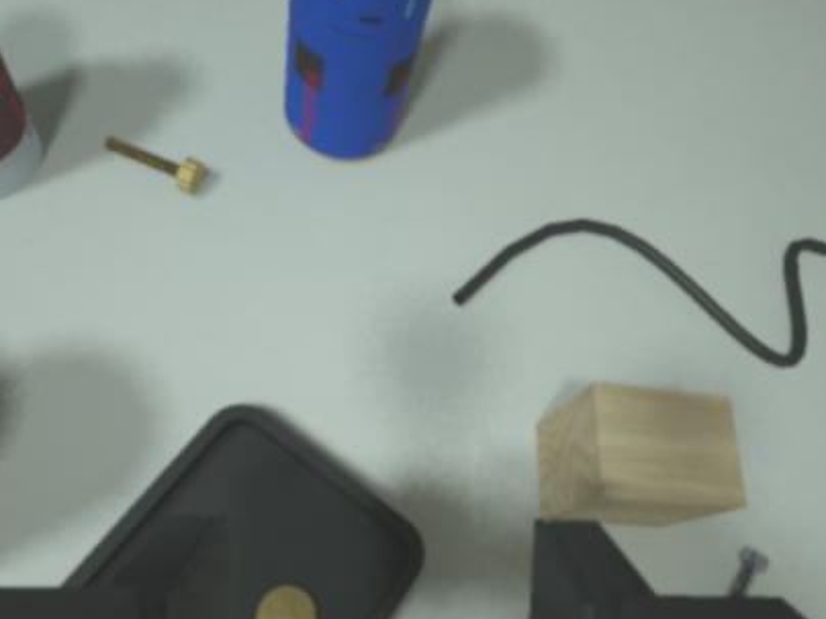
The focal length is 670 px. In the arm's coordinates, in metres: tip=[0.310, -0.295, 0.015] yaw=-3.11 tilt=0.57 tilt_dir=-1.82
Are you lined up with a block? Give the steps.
Block: at (638, 456)
Going straight down, the gripper lands at: (328, 593)
Error right in the picture ≈ 0.097 m
Error up in the picture ≈ 0.043 m
Picture right, in the arm's axes = (cos(yaw), sin(yaw)) = (cos(-3.11), sin(-3.11)) = (-1.000, -0.032)
Picture up, in the arm's axes = (-sin(yaw), cos(yaw)) = (0.032, -1.000)
Move = error right × picture right + error up × picture up = 0.097 × (-1.000, -0.032) + 0.043 × (0.032, -1.000) = (-0.096, -0.046) m
Target = tip + move = (0.310, -0.295) + (-0.096, -0.046) = (0.214, -0.341) m
Length of the move = √((-0.096)² + (-0.046)²) = 0.106 m
Lined up (within 0.02 m)? 0.106 ≥ 0.02, so no
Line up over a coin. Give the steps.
Coin: at (285, 617)
Going straight down, the gripper lands at: (328, 593)
Error right in the picture ≈ -0.014 m
Error up in the picture ≈ -0.009 m
Picture right, in the arm's axes = (cos(yaw), sin(yaw)) = (cos(-3.11), sin(-3.11)) = (-1.000, -0.032)
Picture up, in the arm's axes = (-sin(yaw), cos(yaw)) = (0.032, -1.000)
Move = error right × picture right + error up × picture up = -0.014 × (-1.000, -0.032) + (-0.009) × (0.032, -1.000) = (0.014, 0.009) m
Target = tip + move = (0.310, -0.295) + (0.014, 0.009) = (0.324, -0.286) m
Length of the move = √(0.014² + 0.009²) = 0.017 m
Lined up to begin with (within 0.02 m)? 0.017 < 0.02, so yes
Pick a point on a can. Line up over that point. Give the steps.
Can: at (358, 11)
Going straight down, the gripper lands at: (328, 593)
Error right in the picture ≈ -0.003 m
Error up in the picture ≈ 0.186 m
Picture right, in the arm's axes = (cos(yaw), sin(yaw)) = (cos(-3.11), sin(-3.11)) = (-1.000, -0.032)
Picture up, in the arm's axes = (-sin(yaw), cos(yaw)) = (0.032, -1.000)
Move = error right × picture right + error up × picture up = -0.003 × (-1.000, -0.032) + 0.186 × (0.032, -1.000) = (0.009, -0.186) m
Target = tip + move = (0.310, -0.295) + (0.009, -0.186) = (0.319, -0.481) m
Length of the move = √(0.009² + (-0.186)²) = 0.186 m
Lined up to begin with (within 0.02 m)? 0.186 ≥ 0.02, so no
